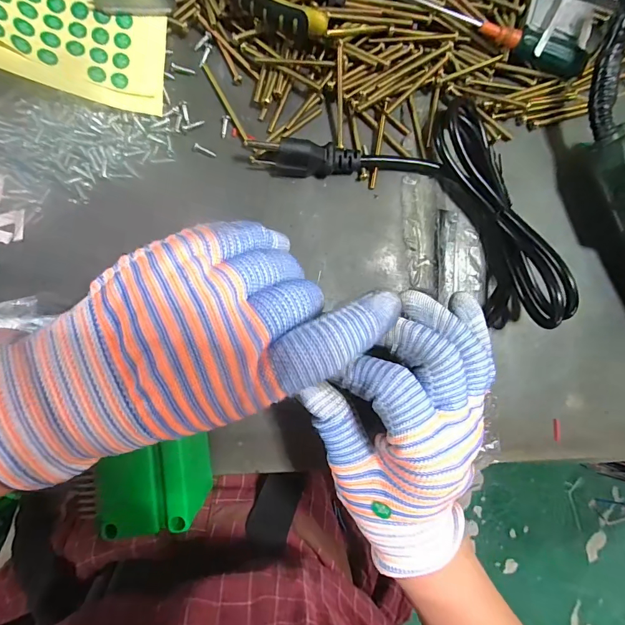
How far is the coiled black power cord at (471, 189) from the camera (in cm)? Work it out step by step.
Edges: (283, 138), (551, 329)
Physical size ≈ 20.4 cm
Size in pixels = √((551 − 283)² + (329 − 138)²) = 329 px
Focal length ≈ 380 px
Distance from the camera = focal length × physical size ÷ size in pixels = 380 × 20.4 ÷ 329 = 23.6 cm
